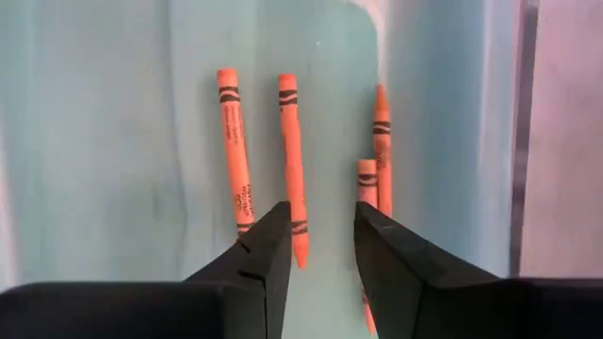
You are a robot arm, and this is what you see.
Query: Side offset from my fingertips to the orange crayon near <287, 81> (centimeters)?
Result: left by 1.6 centimetres
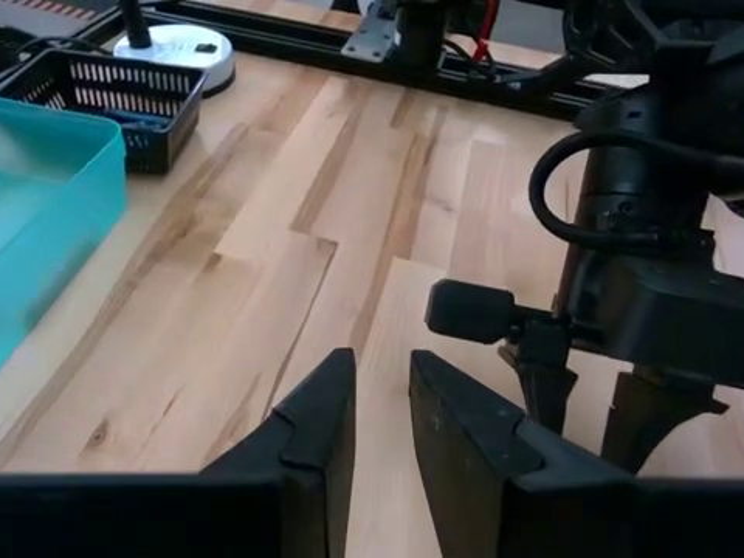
Query: Side offset from my fingertips to the teal tray near <2, 169> (centimeters)?
Result: left by 29.4 centimetres
